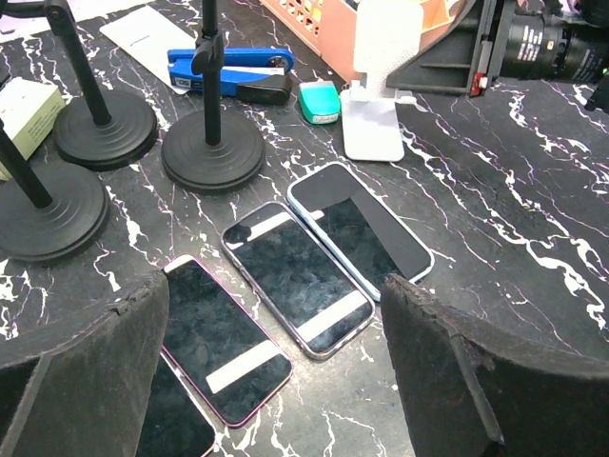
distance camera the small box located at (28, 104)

Approximately 42.8 cm.

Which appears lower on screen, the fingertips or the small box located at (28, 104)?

The fingertips are lower in the 2D image.

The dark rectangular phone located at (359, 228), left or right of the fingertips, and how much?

Probably 7.9 cm right.

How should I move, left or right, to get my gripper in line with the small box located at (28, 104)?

Confirmed: left.

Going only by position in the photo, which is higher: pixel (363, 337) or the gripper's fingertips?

The gripper's fingertips are higher in the photo.

